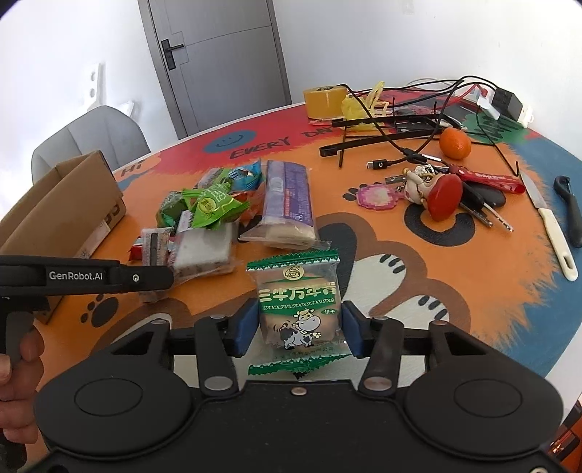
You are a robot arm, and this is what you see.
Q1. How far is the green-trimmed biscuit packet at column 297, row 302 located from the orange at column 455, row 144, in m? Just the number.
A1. 0.283

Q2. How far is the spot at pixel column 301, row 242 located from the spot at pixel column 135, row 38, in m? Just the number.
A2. 1.972

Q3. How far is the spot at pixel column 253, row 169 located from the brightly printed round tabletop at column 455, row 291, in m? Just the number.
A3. 0.218

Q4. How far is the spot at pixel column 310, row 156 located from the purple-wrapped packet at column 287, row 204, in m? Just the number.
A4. 0.155

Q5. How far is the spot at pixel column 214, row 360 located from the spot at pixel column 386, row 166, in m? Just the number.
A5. 0.283

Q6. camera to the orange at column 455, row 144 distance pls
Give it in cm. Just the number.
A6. 27.6

